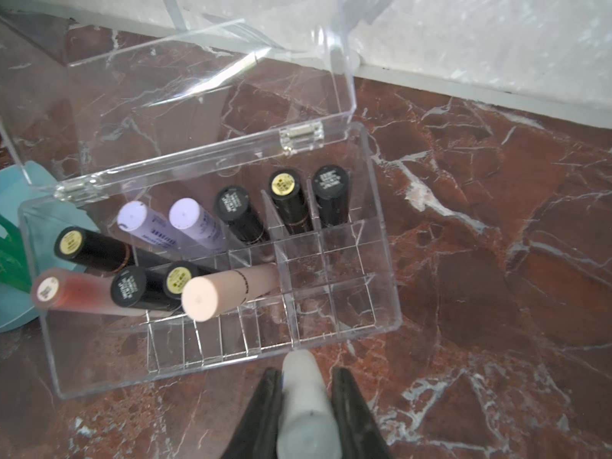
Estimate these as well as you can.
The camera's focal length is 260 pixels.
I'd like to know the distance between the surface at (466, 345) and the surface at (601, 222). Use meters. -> ~0.138m.
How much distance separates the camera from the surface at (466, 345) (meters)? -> ~0.180m.
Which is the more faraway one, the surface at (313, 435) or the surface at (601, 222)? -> The surface at (601, 222).
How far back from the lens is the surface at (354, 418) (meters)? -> ~0.068m.
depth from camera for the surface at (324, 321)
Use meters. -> ~0.193m.
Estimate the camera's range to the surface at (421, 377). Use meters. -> ~0.177m.
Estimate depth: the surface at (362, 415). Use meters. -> ~0.070m.
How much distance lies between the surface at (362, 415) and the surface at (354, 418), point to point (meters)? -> ~0.003m.
